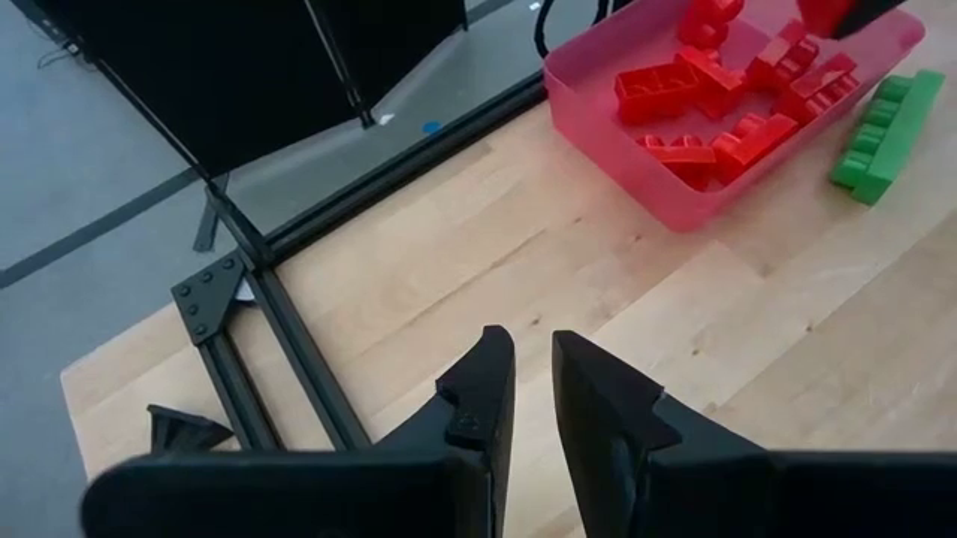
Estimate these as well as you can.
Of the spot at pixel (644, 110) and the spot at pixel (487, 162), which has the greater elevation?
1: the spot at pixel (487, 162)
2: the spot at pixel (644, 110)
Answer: 2
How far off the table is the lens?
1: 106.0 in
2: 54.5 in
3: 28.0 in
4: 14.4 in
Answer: 4
